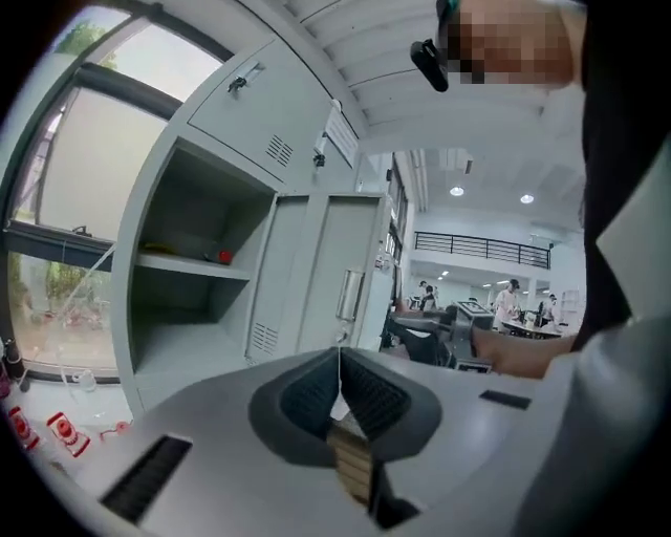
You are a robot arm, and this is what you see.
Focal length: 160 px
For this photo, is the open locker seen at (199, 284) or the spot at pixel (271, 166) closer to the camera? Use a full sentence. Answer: Comparing the open locker seen at (199, 284) with the spot at pixel (271, 166), the nearer to the camera is the spot at pixel (271, 166).
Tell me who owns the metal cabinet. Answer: I can't tell who owns the cabinet from this photo.
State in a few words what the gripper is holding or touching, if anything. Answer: A flat brownish strip-like object.
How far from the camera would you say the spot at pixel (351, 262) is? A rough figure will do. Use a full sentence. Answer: In this image, the depth of the spot at pixel (351, 262) is roughly 29 cm.
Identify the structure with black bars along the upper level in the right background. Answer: It is a black railing along an upper-level balcony.
